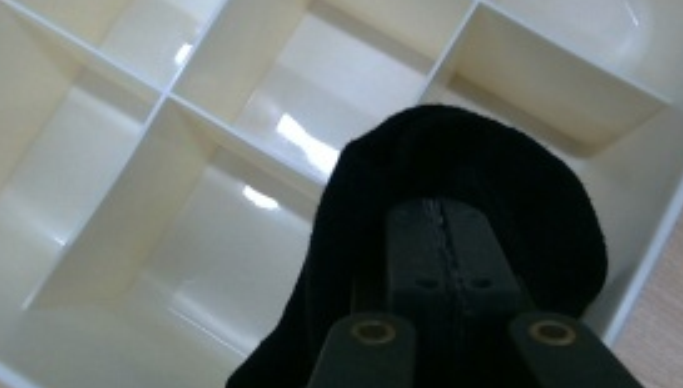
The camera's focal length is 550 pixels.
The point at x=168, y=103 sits one hundred forty-six millimetres from the camera.
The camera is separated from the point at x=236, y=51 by one hundred sixty-six millimetres.
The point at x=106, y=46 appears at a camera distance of two hundred millimetres.
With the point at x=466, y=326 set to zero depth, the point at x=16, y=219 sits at one hundred seventeen millimetres.
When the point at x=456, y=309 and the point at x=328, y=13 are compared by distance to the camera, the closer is the point at x=456, y=309.
